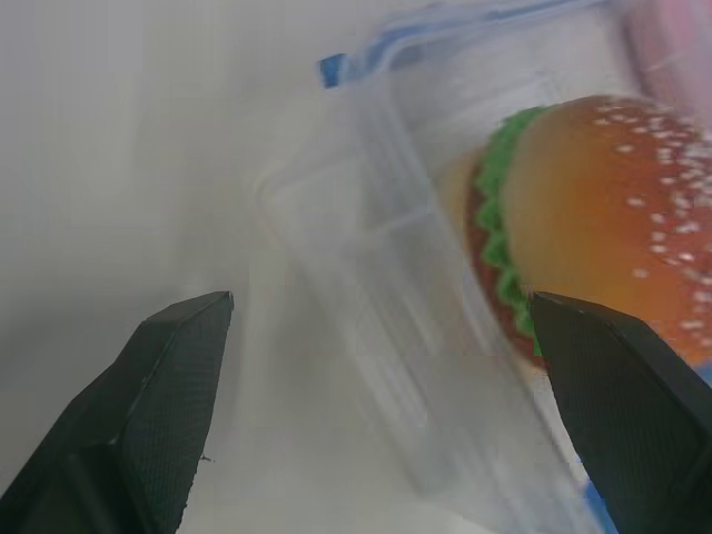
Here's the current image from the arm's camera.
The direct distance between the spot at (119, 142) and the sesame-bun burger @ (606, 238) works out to 13 cm.
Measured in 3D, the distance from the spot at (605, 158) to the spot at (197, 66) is 12 cm.
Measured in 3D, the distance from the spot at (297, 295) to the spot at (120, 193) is 5 cm.
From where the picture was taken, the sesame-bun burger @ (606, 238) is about 12 cm away.
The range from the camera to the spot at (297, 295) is 12 cm.
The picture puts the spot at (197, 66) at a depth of 12 cm.
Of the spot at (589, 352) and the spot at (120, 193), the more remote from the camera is the spot at (120, 193).
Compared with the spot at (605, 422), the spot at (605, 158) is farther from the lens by 5 cm.
